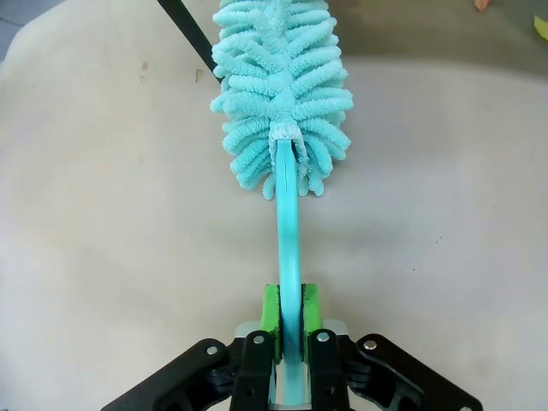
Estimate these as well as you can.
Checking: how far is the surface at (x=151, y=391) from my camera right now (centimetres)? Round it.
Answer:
7
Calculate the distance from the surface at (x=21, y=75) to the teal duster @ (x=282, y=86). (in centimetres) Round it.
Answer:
45
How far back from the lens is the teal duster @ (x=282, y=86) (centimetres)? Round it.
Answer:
13
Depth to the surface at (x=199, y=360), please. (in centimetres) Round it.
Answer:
9
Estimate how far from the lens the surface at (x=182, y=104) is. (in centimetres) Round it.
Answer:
24
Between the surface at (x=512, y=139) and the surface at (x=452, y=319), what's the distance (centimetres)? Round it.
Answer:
13
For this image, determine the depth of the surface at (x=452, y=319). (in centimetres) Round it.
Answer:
17
